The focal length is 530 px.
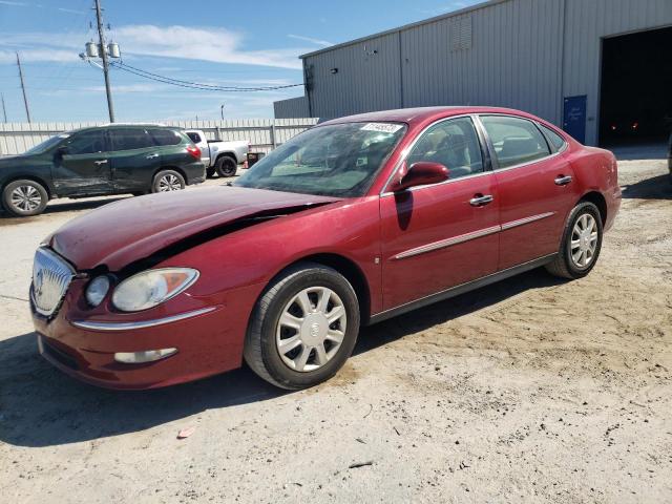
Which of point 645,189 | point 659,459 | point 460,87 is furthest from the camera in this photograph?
point 460,87

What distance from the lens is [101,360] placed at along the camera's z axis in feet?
8.45

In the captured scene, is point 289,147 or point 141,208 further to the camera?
point 289,147

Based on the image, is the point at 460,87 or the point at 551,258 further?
the point at 460,87

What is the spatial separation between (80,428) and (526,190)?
3.38 m

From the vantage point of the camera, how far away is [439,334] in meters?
3.78

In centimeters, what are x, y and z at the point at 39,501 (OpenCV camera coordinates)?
(-123, 103, 221)

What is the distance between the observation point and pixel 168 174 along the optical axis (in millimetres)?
11992

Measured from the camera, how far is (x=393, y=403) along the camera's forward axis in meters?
2.87

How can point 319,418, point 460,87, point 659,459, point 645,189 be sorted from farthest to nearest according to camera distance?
point 460,87, point 645,189, point 319,418, point 659,459

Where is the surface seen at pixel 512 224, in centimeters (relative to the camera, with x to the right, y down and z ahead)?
(133, -21, 400)

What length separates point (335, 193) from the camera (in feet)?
10.9

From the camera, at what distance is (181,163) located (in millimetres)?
12164

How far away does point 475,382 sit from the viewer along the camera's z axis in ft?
10.1

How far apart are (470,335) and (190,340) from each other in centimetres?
201

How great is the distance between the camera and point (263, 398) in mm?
2969

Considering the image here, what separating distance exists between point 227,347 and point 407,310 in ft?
4.25

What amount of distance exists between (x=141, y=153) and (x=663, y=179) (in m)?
11.0

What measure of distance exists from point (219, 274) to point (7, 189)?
991 cm

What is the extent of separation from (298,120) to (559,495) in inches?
1033

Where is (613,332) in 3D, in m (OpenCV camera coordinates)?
(1.92, 0.56, 3.68)

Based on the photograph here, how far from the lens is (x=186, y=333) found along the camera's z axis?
260 centimetres

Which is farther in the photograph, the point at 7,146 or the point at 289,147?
the point at 7,146
